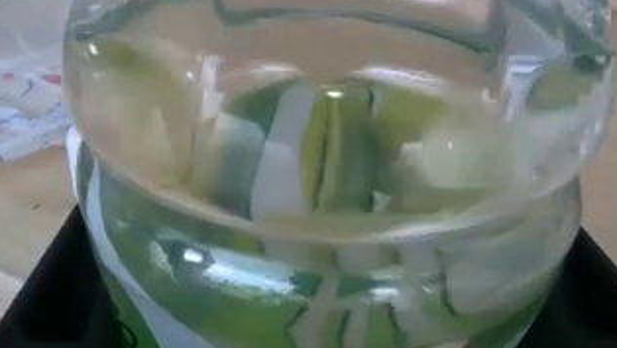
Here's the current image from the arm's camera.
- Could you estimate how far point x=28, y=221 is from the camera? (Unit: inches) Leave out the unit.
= 16.6
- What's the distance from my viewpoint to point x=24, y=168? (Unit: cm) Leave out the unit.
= 46.9
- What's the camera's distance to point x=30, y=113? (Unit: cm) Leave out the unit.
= 52.3
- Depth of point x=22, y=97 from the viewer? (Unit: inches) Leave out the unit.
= 21.6
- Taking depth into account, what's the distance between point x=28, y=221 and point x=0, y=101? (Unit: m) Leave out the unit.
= 0.176
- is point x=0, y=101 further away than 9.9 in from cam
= Yes.
